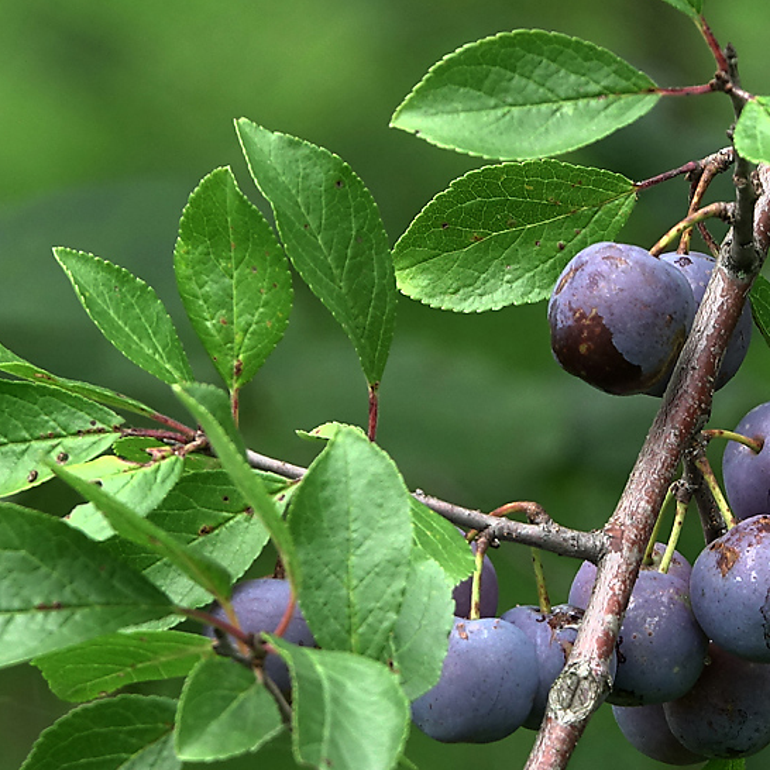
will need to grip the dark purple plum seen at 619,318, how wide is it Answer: 1.9 centimetres
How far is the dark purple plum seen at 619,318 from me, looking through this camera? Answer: 29.0 centimetres
